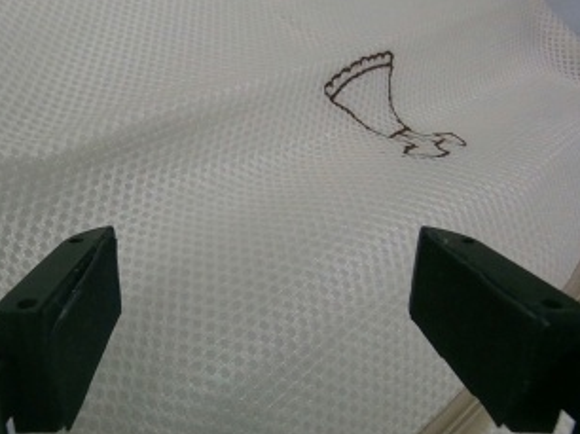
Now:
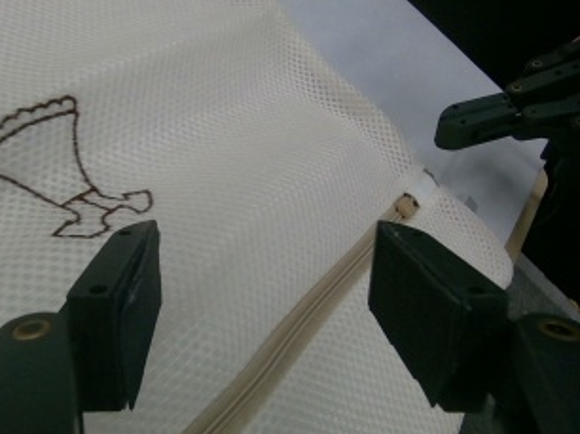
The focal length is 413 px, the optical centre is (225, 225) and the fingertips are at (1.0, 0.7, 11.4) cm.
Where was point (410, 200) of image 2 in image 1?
out of view
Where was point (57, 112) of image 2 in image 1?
[381, 64]
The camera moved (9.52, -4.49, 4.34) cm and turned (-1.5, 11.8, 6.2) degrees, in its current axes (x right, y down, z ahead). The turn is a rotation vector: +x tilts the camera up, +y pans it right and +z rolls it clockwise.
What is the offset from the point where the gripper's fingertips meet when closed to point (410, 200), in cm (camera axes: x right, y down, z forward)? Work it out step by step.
In image 1: out of view, so can't triangulate
Depth by eye ≈ 25.0 cm
Right of the camera = (x - centre x) · depth / focal length = (410 - 225) · 25.0 / 413 = 11.2 cm
Down from the camera = (y - centre y) · depth / focal length = (200 - 225) · 25.0 / 413 = -1.5 cm
Offset = (right, down, depth) - fingertips = (11.2, -1.5, 25.0) - (1.0, 0.7, 11.4) = (10.2, -2.2, 13.6) cm
Between the fingers? no
